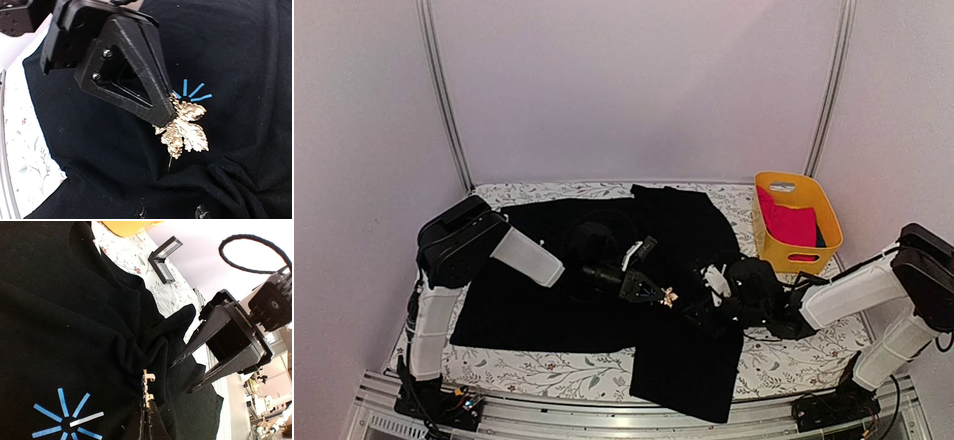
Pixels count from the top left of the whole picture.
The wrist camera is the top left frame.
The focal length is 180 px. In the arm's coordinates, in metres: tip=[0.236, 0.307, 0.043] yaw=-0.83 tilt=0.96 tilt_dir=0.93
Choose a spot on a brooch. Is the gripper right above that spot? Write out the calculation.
Brooch: pixel (184, 130)
Spot straight below the gripper: (182, 211)
Error right in the image ≈ 0.011 m
Error up in the image ≈ 0.050 m
Image right, in the arm's axes = (cos(yaw), sin(yaw)) = (cos(-0.83), sin(-0.83)) = (0.675, -0.738)
Image up, in the arm's axes = (-sin(yaw), cos(yaw)) = (0.738, 0.675)
Move = error right × image right + error up × image up = 0.011 × (0.675, -0.738) + 0.050 × (0.738, 0.675) = (0.044, 0.026) m
Goal = tip + move = (0.236, 0.307) + (0.044, 0.026) = (0.280, 0.333) m
Length of the move = √(0.044² + 0.026²) = 0.051 m
Lined up (within 0.02 m)? 0.051 ≥ 0.02, so no
